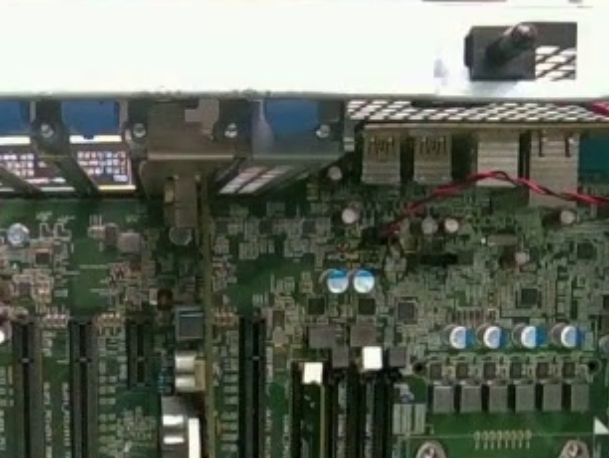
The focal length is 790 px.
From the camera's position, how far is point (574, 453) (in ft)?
1.008

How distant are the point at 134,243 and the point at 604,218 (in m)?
0.174

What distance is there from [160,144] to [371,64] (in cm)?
5.6

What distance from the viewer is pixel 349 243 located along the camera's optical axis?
0.294 m

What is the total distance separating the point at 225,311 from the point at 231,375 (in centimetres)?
2.3

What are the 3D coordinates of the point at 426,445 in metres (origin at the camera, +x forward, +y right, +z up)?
(0.296, 0.046, -0.081)

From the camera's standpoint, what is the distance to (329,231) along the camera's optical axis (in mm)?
293

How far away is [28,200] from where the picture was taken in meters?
0.273

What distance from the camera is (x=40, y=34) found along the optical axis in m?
0.130

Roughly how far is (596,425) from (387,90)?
0.709 feet

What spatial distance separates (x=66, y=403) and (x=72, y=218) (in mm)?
67

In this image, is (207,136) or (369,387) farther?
(369,387)

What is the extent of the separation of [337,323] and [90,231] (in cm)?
9.6

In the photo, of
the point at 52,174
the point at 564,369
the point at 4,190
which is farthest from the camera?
the point at 564,369

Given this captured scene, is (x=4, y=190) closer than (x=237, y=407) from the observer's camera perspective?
Yes

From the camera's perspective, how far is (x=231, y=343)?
0.283 metres

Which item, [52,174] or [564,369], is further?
[564,369]

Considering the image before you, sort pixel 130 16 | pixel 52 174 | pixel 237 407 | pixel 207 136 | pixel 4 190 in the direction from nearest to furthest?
pixel 130 16
pixel 207 136
pixel 52 174
pixel 4 190
pixel 237 407

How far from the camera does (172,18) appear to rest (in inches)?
5.31

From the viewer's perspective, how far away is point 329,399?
0.935ft

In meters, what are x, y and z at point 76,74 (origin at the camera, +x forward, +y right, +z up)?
(0.132, -0.038, 0.026)

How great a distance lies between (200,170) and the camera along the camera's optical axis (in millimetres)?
203

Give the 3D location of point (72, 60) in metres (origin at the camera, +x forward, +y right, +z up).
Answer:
(0.131, -0.039, 0.028)
